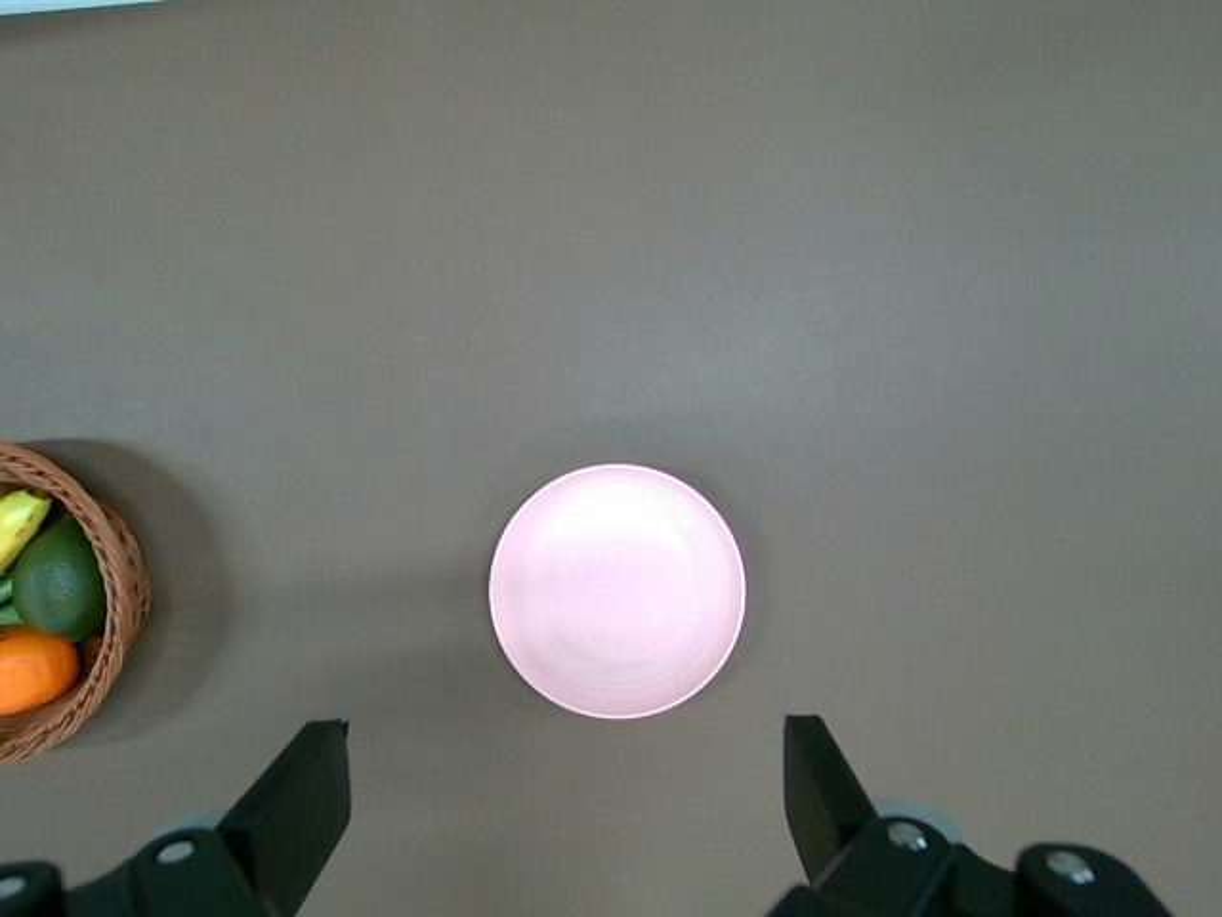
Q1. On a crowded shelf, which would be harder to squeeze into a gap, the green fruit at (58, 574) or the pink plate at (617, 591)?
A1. The pink plate

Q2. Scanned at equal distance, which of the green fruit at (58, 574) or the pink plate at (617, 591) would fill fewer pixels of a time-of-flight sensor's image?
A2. The green fruit

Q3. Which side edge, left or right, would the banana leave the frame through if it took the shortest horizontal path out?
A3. Left

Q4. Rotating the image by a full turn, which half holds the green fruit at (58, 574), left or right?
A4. Left

